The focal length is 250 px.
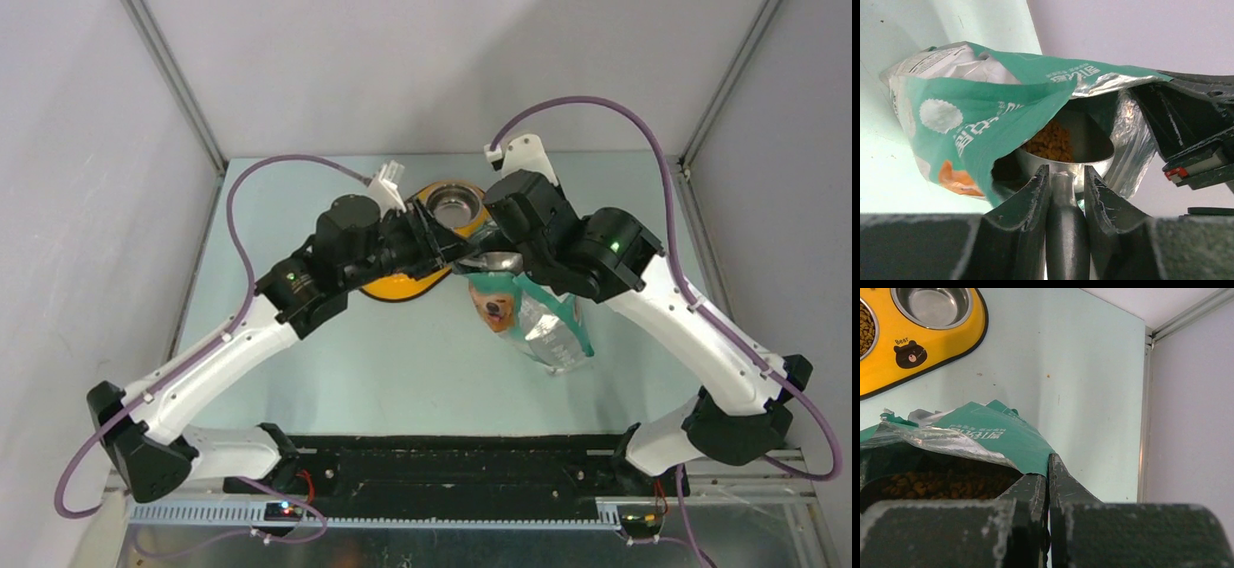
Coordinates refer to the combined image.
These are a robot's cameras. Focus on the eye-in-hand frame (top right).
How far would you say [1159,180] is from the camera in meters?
0.727

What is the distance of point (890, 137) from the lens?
398 millimetres

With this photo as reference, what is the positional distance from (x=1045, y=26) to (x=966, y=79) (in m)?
0.622

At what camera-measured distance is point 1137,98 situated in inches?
7.98

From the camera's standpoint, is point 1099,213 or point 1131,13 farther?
point 1131,13

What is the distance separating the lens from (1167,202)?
73.7 cm

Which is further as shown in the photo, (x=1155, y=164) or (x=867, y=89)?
(x=1155, y=164)

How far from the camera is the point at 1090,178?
119 millimetres

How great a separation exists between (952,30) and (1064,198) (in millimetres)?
493

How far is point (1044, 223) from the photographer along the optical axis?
0.332 ft

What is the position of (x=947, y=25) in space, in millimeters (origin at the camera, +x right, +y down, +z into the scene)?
(-187, -219, 495)

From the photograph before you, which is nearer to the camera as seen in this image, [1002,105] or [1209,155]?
[1209,155]

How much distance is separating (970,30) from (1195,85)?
1.624 ft

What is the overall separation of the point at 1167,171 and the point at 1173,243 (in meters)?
0.168

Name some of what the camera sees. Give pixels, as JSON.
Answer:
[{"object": "metal scoop", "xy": [1090, 138]}]

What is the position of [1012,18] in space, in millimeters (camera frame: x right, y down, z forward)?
(-85, -306, 641)

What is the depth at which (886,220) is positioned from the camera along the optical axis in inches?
1.44

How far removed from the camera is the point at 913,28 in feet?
1.459
